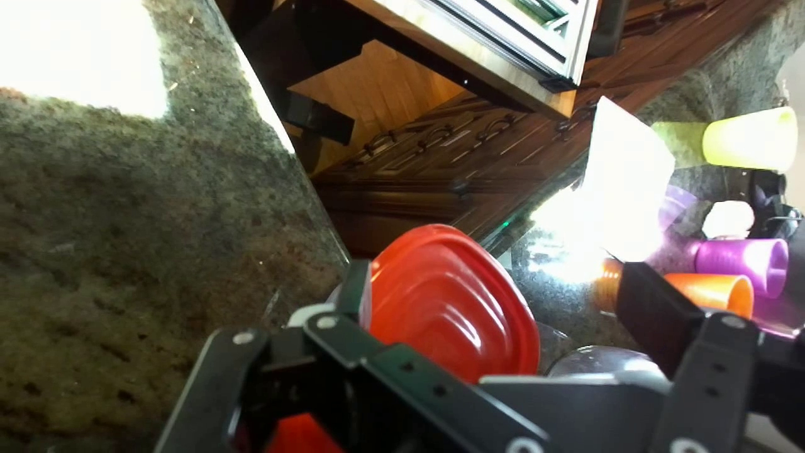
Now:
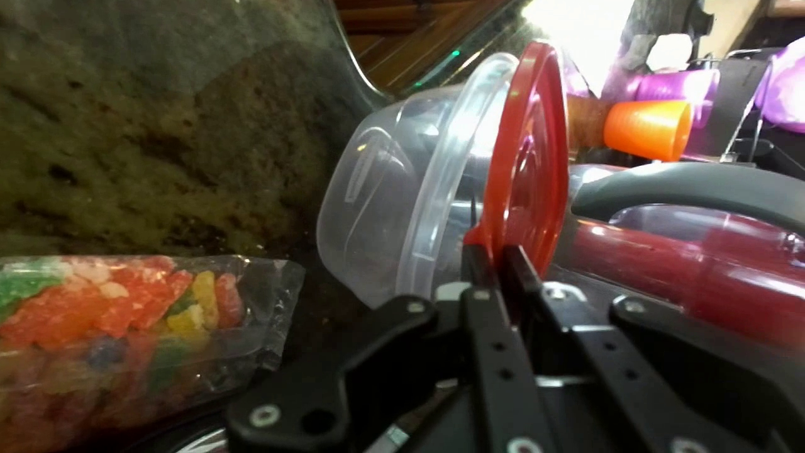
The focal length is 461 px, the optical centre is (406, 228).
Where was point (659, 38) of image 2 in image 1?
[714, 205]
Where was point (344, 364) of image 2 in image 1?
on the gripper
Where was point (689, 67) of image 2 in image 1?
[752, 233]
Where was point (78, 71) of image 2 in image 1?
[149, 326]
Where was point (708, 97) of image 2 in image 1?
[776, 266]
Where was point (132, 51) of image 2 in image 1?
[186, 307]
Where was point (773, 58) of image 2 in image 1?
out of view
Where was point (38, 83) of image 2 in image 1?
[123, 337]
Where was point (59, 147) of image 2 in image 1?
[129, 376]
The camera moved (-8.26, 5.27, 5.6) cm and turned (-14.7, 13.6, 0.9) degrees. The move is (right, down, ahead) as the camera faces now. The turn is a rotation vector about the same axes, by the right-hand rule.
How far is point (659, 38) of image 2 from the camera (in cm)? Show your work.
Same point in image 1: (714, 205)
Lens distortion: small
Corrected for the turn = (714, 205) rotated by (14.7, -13.6, -0.9) degrees = (583, 88)
Shift in x = 583 - 659 = -76 px
Pixels from centre = 583 - 406 = 177 px
Depth = (focal length × move right - pixels from centre × move ahead) / shift = (461 × (-8.26) - 177 × 5.6) / (-76) = (-3807.86 - 991.2) / (-76) = -4799.06 / (-76) = 63.1 cm
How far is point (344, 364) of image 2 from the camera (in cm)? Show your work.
Same point in image 1: it moves with the camera, so can't triangulate
Depth by eye ≈ 9.8 cm
